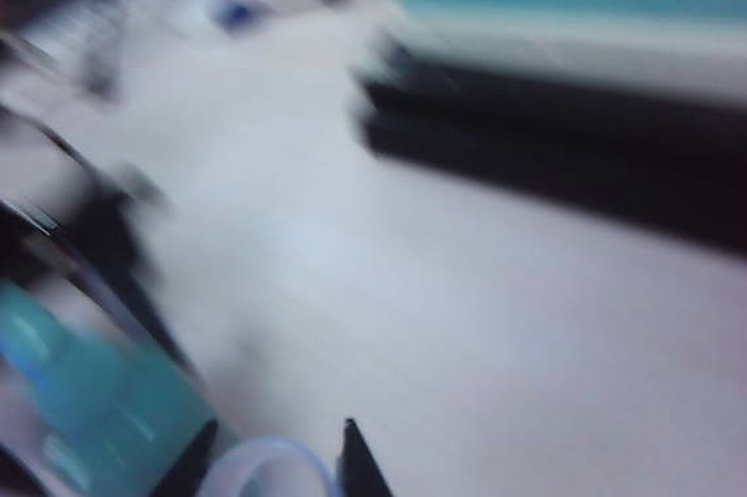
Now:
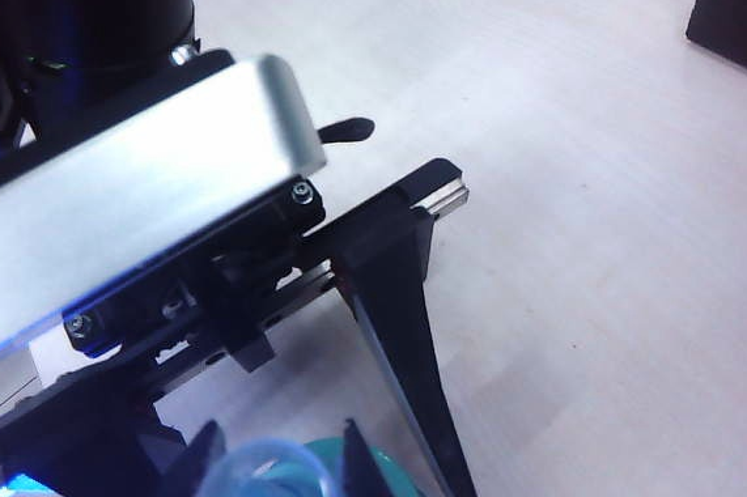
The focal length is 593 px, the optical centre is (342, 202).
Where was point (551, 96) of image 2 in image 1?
[284, 210]
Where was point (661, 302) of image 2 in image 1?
[357, 330]
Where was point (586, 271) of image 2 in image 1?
[307, 323]
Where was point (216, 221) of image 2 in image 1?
moved
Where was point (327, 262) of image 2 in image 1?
moved
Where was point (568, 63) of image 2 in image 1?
[296, 187]
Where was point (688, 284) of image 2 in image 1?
[375, 313]
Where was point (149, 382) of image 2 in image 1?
moved
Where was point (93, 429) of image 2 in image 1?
out of view
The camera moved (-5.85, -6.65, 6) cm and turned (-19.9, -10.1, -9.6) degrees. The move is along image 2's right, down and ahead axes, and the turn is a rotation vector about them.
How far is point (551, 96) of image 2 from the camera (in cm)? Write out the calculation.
Match in image 1: (284, 210)
Lens distortion: small
Corrected for the turn = (284, 210) rotated by (19.9, 10.1, 9.6) degrees = (407, -5)
Parallax in x = 407 - 551 = -144 px
Pixels from centre = 407 - 342 = 65 px
Depth = (focal length × move right - pixels from centre × move ahead) / parallax = (593 × (-5.85) - 65 × 6) / (-144) = (-3469.05 - 390) / (-144) = -3859.05 / (-144) = 26.8 cm
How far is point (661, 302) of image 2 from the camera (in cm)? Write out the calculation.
Match in image 1: (357, 330)
Lens distortion: small
Corrected for the turn = (357, 330) rotated by (19.9, 10.1, 9.6) degrees = (458, 132)
Parallax in x = 458 - 661 = -203 px
Pixels from centre = 458 - 342 = 116 px
Depth = (focal length × move right - pixels from centre × move ahead) / parallax = (593 × (-5.85) - 116 × 6) / (-203) = (-3469.05 - 696) / (-203) = -4165.05 / (-203) = 20.5 cm
